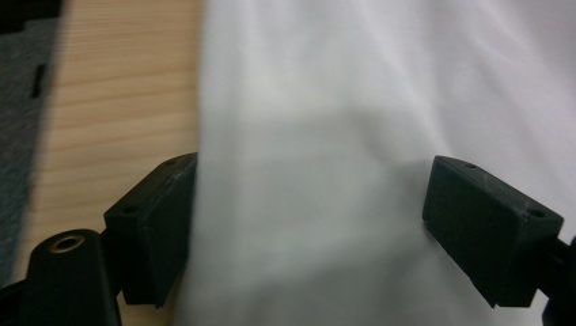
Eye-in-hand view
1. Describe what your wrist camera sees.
White fabric covers most of the view, lying over a light wooden surface that shows on the left. Two dark gripper fingers reach in from the lower left and lower right, spread apart. A dark grey area is visible at the far left, beyond the edge of the wood.
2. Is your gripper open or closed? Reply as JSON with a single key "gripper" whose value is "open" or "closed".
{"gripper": "open"}
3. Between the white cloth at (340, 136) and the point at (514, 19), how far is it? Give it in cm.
approx. 12.8 cm
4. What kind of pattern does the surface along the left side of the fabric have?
Light wood grain
